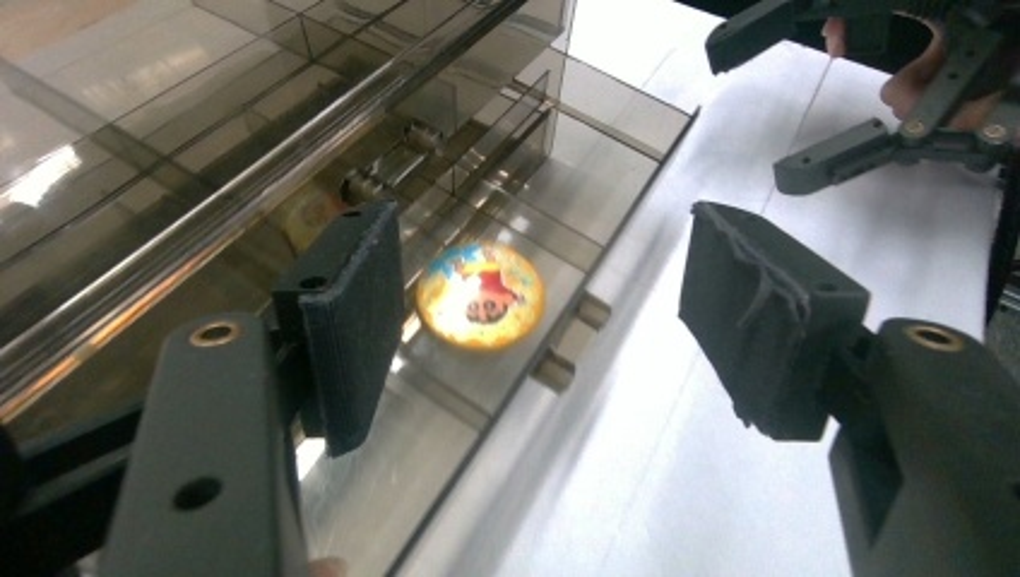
the round cartoon badge near [479, 284] width	4.3 cm
depth of the round cartoon badge near [479, 284]	18.0 cm
